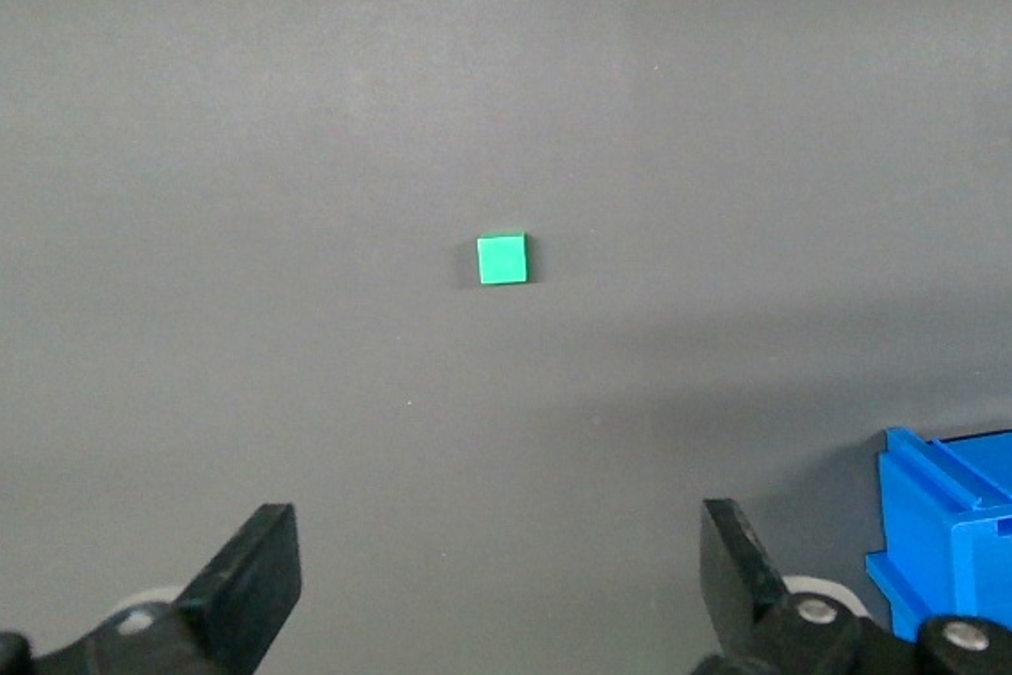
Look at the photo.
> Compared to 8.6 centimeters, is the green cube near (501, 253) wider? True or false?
false
